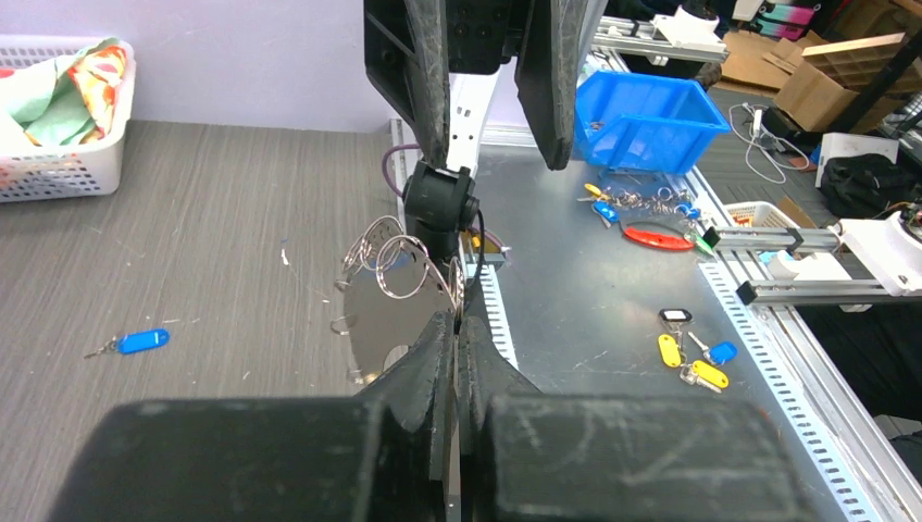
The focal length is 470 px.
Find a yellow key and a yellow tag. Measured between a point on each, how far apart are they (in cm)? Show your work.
Yellow key: pixel (709, 374), depth ≈ 59.9 cm
Yellow tag: pixel (670, 353), depth ≈ 61.0 cm
Difference in the image plane ≈ 5.2 cm
Depth difference = 61.0 − 59.9 = 1.1 cm
Total distance = √(difference in the image plane² + depth difference²) = √(5.2² + 1.1²) = 5.3 cm
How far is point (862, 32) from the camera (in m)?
3.776
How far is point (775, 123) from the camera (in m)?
2.958
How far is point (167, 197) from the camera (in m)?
0.647
